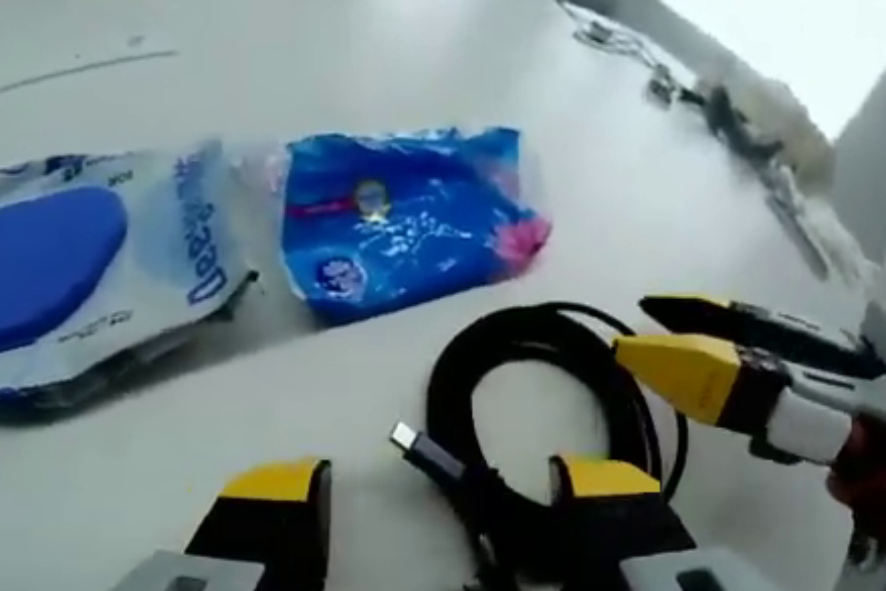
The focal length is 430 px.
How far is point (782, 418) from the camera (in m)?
0.096
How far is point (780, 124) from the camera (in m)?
0.834
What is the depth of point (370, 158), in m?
0.177
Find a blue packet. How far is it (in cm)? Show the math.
Pixel: (396, 220)
Opposite edges: (390, 135), (431, 300)
Span in the image = √((431 - 390)² + (300 - 135)²) = 170 px
Actual span ≈ 7.7 cm
Depth = focal length · actual span / span in the image = 430 · 7.7 / 170 = 19.5 cm
